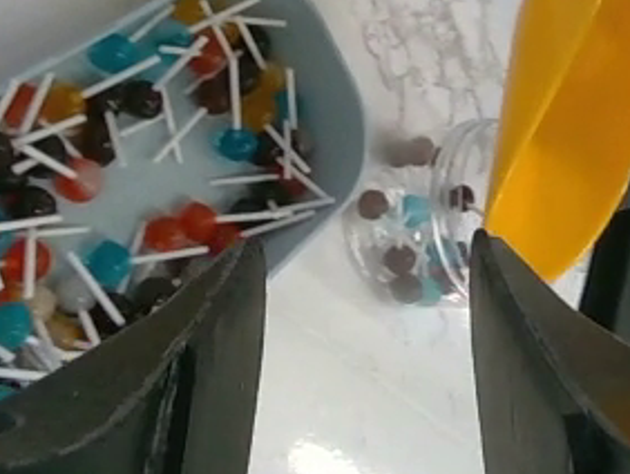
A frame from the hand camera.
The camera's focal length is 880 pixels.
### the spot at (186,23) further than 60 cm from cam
No.

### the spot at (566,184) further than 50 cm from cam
No.

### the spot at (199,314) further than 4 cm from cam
Yes.

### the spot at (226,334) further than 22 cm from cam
No.

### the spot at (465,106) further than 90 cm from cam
No.

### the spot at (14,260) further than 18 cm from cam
Yes.

